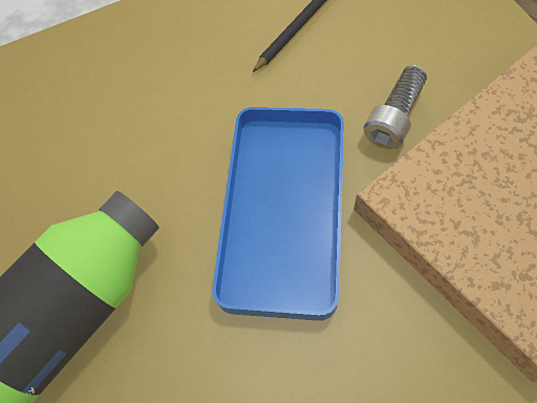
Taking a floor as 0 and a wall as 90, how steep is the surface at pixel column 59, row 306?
around 39°
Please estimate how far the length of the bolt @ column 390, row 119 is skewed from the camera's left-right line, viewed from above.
around 61°
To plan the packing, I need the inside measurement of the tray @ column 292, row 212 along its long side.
around 12.0 centimetres
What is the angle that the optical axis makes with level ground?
around 65°
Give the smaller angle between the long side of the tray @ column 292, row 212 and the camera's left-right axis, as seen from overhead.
around 85°
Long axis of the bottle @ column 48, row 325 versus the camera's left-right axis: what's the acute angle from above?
around 52°
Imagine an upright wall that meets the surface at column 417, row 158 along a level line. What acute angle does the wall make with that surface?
around 90°
